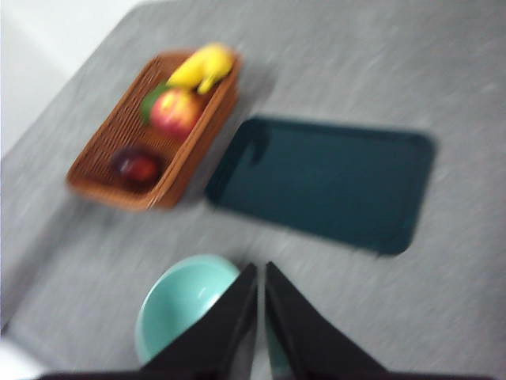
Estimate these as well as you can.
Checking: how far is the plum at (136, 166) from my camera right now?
50.0 centimetres.
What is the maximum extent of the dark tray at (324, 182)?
26.8 centimetres.
